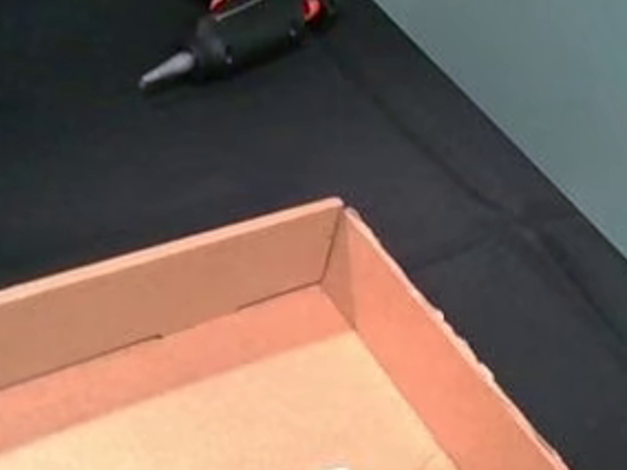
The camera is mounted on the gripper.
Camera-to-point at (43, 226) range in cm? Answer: 32.4
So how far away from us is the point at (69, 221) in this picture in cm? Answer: 32.7
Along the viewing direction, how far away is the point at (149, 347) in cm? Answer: 29.2
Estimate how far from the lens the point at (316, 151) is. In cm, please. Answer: 38.7
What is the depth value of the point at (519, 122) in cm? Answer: 80.7
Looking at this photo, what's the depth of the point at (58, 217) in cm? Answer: 32.8
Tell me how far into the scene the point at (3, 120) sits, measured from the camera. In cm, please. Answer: 35.9
